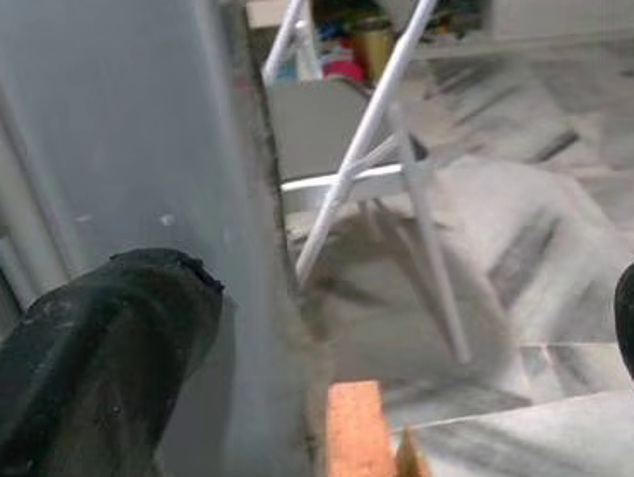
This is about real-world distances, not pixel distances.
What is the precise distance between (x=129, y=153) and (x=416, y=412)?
989mm

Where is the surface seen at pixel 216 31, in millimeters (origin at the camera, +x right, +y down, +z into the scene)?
(-13, -26, 89)

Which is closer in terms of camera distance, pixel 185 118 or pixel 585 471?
pixel 185 118

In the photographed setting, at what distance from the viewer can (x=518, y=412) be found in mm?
1012

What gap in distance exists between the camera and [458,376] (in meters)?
1.080

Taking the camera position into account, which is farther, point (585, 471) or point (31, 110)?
point (585, 471)

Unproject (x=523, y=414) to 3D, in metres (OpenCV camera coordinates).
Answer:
(0.307, 0.262, 1.008)

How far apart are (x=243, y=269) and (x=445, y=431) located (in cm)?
95.3

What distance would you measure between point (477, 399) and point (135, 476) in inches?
40.16

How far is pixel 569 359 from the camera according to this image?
1088mm

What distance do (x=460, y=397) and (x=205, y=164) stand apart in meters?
1.008

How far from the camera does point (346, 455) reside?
0.753m

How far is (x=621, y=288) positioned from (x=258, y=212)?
0.059 meters

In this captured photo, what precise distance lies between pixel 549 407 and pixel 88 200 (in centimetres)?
102.3

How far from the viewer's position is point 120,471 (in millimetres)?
75

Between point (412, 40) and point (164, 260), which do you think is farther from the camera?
point (412, 40)

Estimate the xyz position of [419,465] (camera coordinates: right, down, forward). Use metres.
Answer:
(0.136, 0.301, 0.905)

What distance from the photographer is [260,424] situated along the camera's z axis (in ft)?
0.385

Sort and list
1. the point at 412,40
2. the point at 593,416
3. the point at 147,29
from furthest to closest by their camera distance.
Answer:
the point at 593,416
the point at 412,40
the point at 147,29

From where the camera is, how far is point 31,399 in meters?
0.063

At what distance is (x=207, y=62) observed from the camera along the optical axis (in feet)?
0.294

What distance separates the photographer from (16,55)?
89 mm

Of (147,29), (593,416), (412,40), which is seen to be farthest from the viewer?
(593,416)
